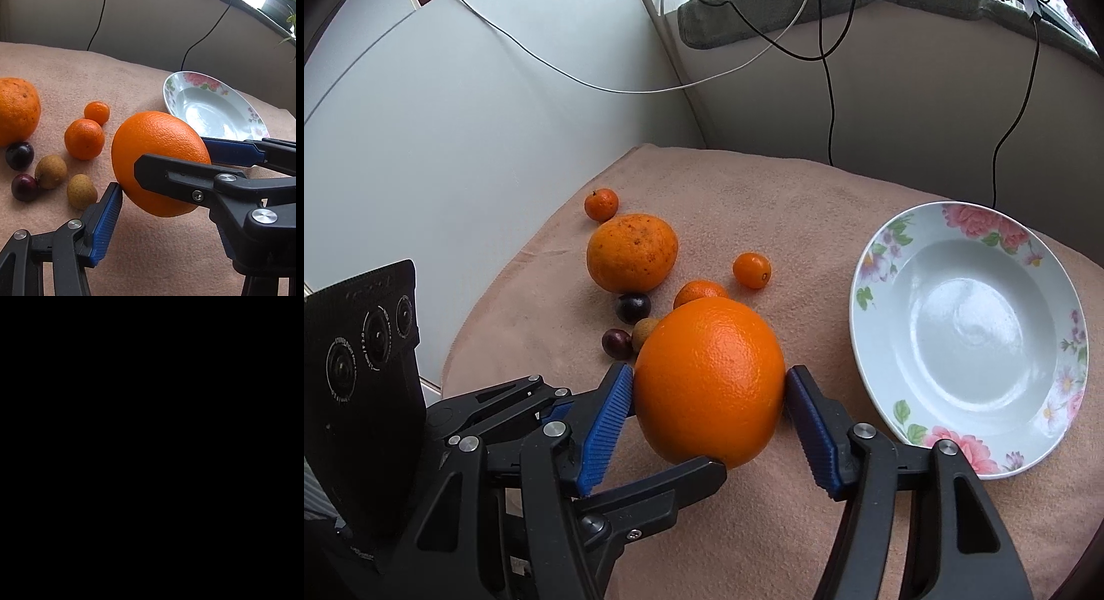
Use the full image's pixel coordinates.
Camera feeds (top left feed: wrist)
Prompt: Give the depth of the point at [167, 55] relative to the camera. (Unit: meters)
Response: 0.447 meters.

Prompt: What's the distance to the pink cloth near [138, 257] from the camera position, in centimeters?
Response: 13.8 centimeters.

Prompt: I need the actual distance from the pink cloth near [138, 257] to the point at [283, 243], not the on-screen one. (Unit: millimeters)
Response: 124 millimeters.

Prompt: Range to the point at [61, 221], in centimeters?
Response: 13.6 centimeters.

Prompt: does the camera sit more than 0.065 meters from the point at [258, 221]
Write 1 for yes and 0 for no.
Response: 0

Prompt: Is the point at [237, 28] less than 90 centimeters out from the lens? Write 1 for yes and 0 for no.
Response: 1

